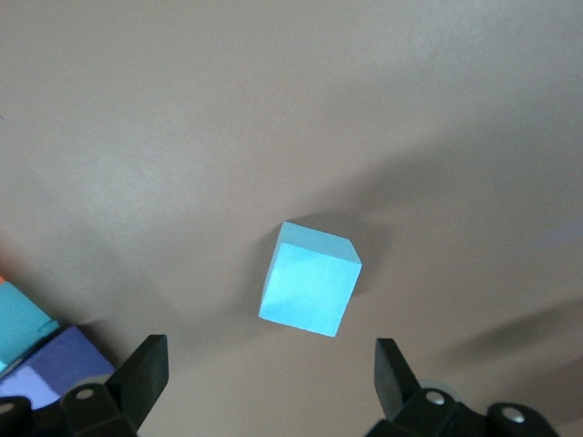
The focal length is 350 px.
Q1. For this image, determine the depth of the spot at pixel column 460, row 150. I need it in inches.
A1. Around 11.2 in

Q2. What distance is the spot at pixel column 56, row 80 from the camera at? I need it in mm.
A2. Around 273 mm

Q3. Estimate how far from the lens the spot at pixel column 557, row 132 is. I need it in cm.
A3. Around 28.1 cm

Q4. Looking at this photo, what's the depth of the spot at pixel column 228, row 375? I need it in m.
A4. Around 0.339 m

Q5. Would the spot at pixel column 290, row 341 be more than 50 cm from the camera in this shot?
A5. No

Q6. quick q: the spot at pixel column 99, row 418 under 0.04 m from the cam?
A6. No

